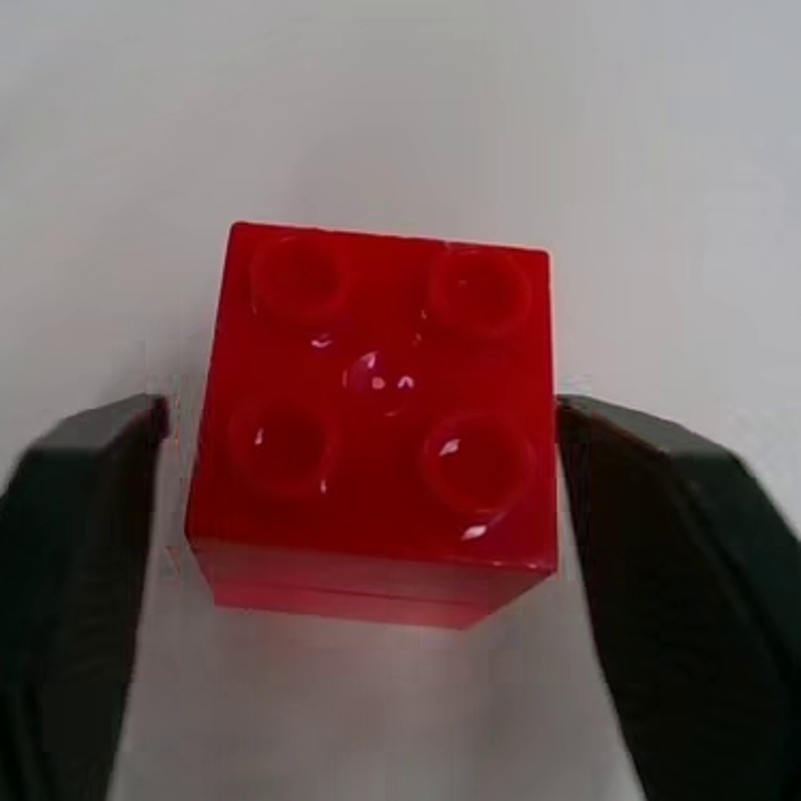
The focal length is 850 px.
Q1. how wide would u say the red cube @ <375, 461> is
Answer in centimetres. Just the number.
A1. 3.5

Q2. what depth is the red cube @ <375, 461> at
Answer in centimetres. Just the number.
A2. 8.2

